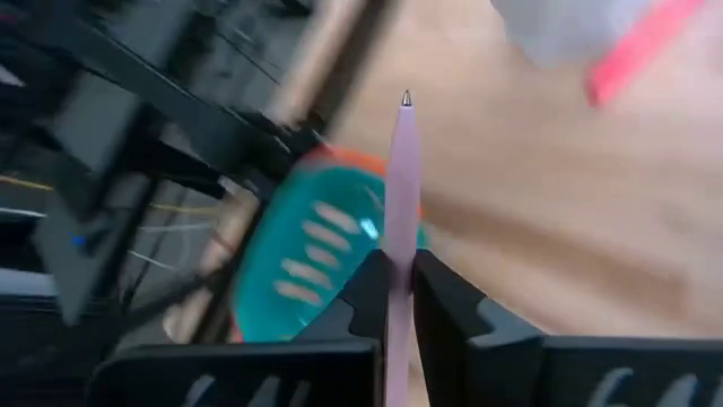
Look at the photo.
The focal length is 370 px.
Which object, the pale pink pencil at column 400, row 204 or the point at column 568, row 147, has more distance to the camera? the point at column 568, row 147
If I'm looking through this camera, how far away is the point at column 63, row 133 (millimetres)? approximately 1014 millimetres
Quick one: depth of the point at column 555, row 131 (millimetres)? approximately 361 millimetres
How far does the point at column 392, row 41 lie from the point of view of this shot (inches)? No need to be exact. approximately 22 inches
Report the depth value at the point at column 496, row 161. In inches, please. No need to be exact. approximately 15 inches
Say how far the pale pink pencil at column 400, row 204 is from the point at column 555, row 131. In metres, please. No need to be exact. approximately 0.33 metres
